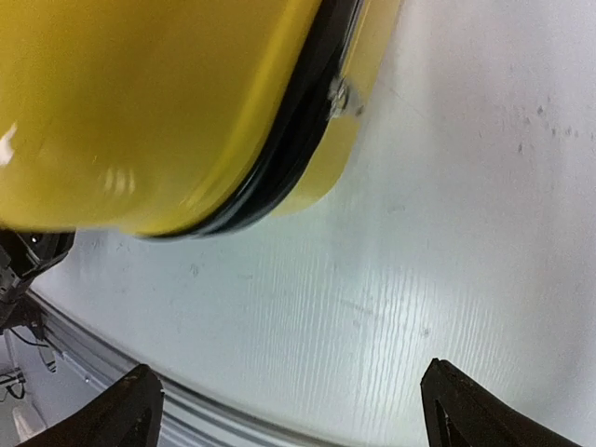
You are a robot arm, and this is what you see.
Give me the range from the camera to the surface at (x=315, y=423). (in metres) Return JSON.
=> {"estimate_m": 0.25}
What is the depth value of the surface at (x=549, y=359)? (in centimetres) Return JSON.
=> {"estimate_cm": 17}
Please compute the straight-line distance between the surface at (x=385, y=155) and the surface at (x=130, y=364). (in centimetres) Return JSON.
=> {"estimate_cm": 38}
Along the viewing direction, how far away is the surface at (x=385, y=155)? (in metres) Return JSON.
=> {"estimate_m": 0.22}
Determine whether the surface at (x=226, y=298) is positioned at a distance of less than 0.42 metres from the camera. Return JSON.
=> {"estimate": true}
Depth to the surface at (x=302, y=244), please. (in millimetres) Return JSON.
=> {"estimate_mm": 248}
